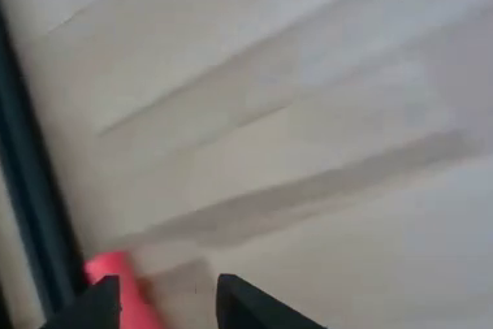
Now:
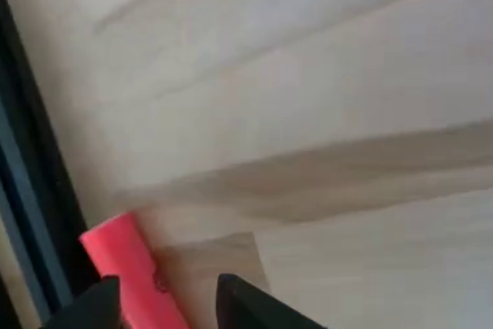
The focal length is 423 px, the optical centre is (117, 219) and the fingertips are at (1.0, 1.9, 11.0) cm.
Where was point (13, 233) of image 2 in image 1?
[38, 277]
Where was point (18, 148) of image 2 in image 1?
[44, 209]
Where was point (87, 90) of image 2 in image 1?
[91, 171]
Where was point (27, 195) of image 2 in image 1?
[51, 242]
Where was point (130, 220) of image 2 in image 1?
[122, 255]
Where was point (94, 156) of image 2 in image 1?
[94, 216]
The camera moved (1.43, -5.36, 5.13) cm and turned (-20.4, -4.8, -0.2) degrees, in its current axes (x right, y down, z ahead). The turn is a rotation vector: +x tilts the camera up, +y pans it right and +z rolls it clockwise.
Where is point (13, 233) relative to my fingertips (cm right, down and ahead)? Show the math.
Match in image 1: (38, 277)
Lens distortion: small
Corrected for the turn = (38, 277) rotated by (20.4, 4.8, 0.2) degrees = (74, 124)
Shift in y = 124 - 233 = -109 px
Pixels from centre = 124 - 219 = -95 px
Depth = (focal length × move down - pixels from centre × move ahead) / shift = (423 × (-5.36) - (-95) × 5.13) / (-109) = (-2267.28 - (-487.35)) / (-109) = -1779.93 / (-109) = 16.3 cm
Right of the camera = (x - centre x) × depth / focal length = (13 - 117) × 16.3 / 423 = -4.0 cm
Down from the camera = (y - centre y) × depth / focal length = (233 - 219) × 16.3 / 423 = 0.5 cm
Offset = (right, down, depth) - fingertips = (-4.0, 0.5, 16.3) - (1.0, 1.9, 11.0) = (-5.0, -1.4, 5.3) cm
Would closing now pinch that exact spot? no
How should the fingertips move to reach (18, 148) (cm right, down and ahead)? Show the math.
Match in image 1: (44, 209)
Lens distortion: small
Corrected for the turn = (44, 209) rotated by (20.4, 4.8, 0.2) degrees = (77, 51)
Shift in y = 51 - 148 = -97 px
Pixels from centre = 51 - 219 = -168 px
Depth = (focal length × move down - pixels from centre × move ahead) / shift = (423 × (-5.36) - (-168) × 5.13) / (-97) = (-2267.28 - (-861.84)) / (-97) = -1405.44 / (-97) = 14.5 cm
Right of the camera = (x - centre x) × depth / focal length = (18 - 117) × 14.5 / 423 = -3.4 cm
Down from the camera = (y - centre y) × depth / focal length = (148 - 219) × 14.5 / 423 = -2.4 cm
Offset = (right, down, depth) - fingertips = (-3.4, -2.4, 14.5) - (1.0, 1.9, 11.0) = (-4.4, -4.3, 3.5) cm
Would closing now pinch that exact spot? no
